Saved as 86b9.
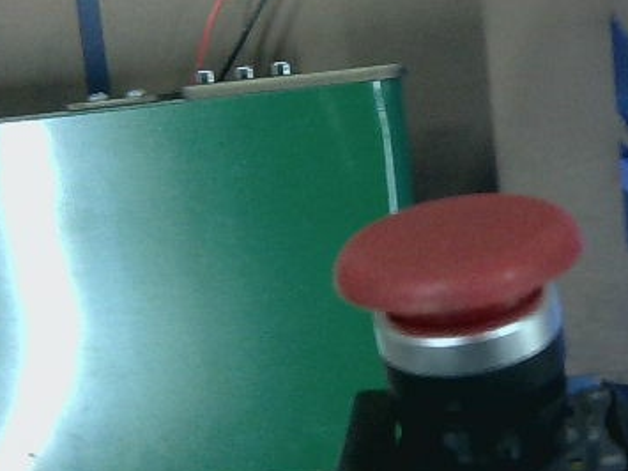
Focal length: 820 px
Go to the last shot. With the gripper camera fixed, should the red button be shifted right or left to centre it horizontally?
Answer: left
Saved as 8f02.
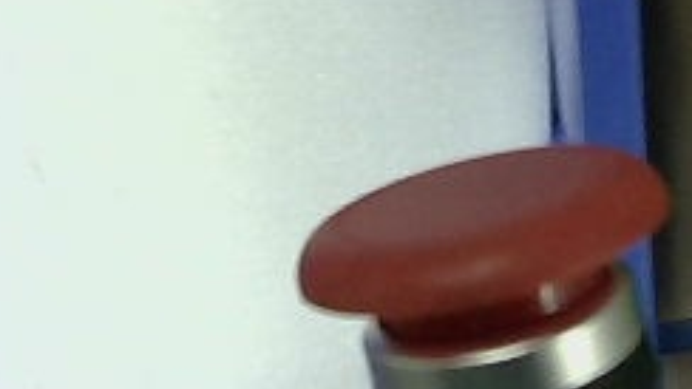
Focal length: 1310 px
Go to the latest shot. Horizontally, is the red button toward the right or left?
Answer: right
